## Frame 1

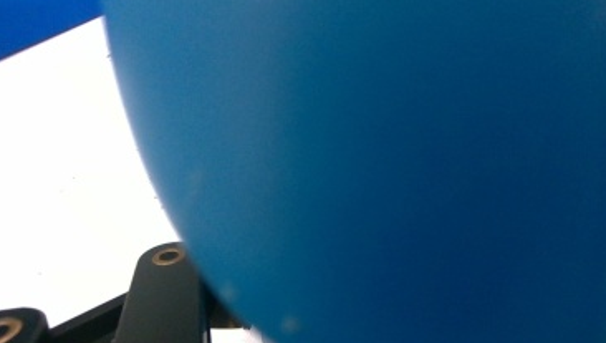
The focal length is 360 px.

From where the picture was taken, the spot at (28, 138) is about 253 mm away.
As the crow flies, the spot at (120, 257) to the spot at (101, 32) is 263 mm.
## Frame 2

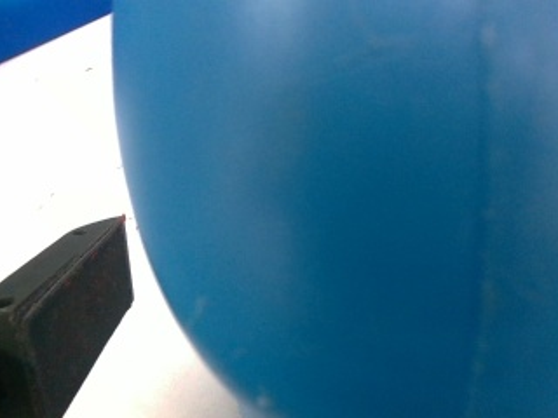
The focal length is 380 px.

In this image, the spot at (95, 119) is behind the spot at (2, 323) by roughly 221 mm.
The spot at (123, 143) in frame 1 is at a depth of 244 mm.
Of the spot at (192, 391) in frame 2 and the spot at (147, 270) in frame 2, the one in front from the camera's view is the spot at (192, 391) in frame 2.
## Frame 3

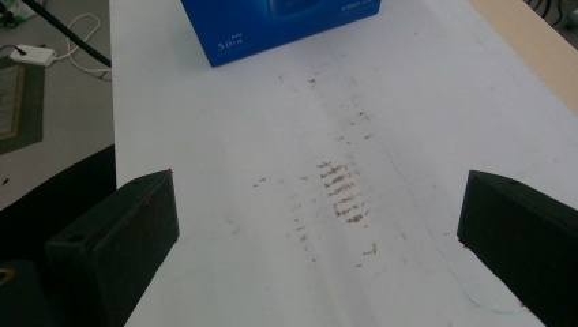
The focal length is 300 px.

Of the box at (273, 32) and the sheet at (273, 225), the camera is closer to the sheet.
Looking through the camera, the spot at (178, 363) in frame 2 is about 169 mm away.
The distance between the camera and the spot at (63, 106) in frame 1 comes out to 275 mm.
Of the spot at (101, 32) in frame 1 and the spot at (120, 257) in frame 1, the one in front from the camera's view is the spot at (120, 257) in frame 1.
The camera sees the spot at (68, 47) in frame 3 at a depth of 1463 mm.
